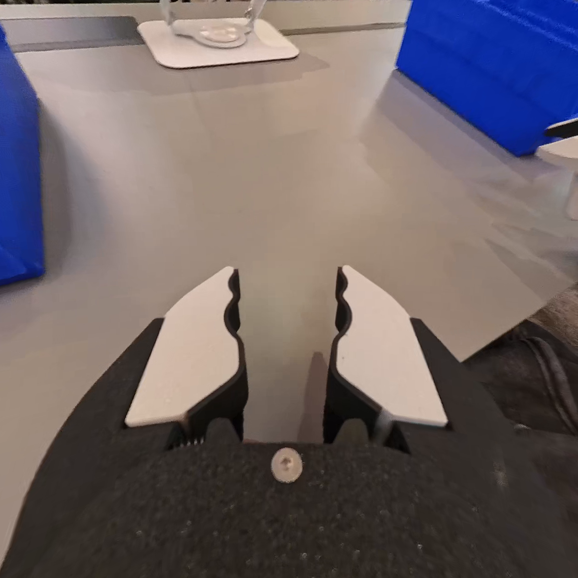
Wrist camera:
(1) Could you tell me how far apart the surface at x=274, y=100 and the surface at x=485, y=67 really are? [m]
Solution: ~0.271 meters
(2) Farther one, the surface at x=485, y=67 or the surface at x=263, y=175?
Solution: That's the surface at x=485, y=67.
(3) Camera-to-surface at x=553, y=485 range? [m]
Solution: That's 0.167 meters.
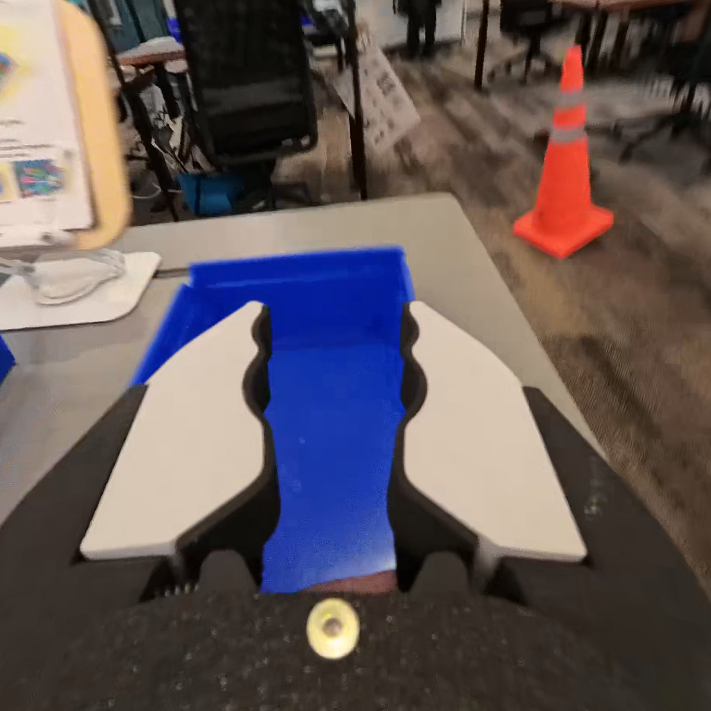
(4) Could you tell me how far apart the surface at x=290, y=671 and the surface at x=339, y=126 really are? [m]
Solution: ~3.815 meters
(5) Farther one, the surface at x=51, y=285 or the surface at x=69, y=99?
Solution: That's the surface at x=51, y=285.
(6) Camera-to-surface at x=630, y=235 range? [m]
Solution: That's 1.882 meters.
